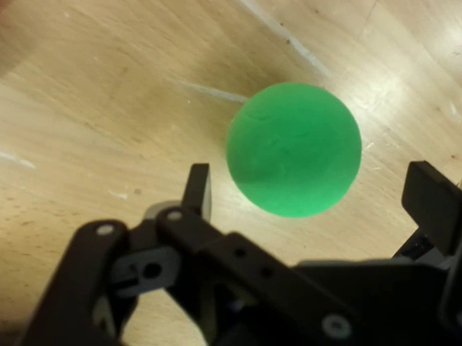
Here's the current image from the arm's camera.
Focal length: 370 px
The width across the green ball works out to 0.057 m.
